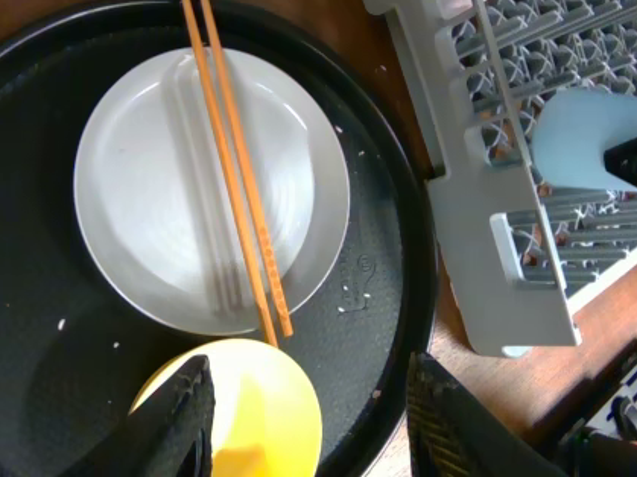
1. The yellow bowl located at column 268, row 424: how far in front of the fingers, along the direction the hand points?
16.1 centimeters.
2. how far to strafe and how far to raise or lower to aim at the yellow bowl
Left by 3.0 centimeters, down by 20.6 centimeters.
